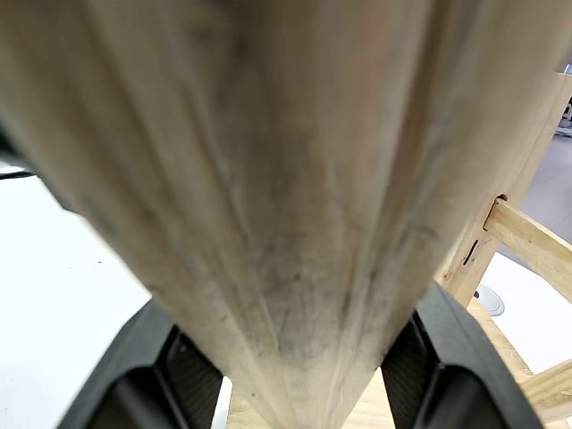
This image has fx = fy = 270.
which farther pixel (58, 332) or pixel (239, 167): Pixel (58, 332).
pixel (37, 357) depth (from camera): 0.209 m.
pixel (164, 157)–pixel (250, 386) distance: 0.066 m.
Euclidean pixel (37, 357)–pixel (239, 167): 0.280 m.
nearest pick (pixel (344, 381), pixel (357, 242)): Pixel (357, 242).
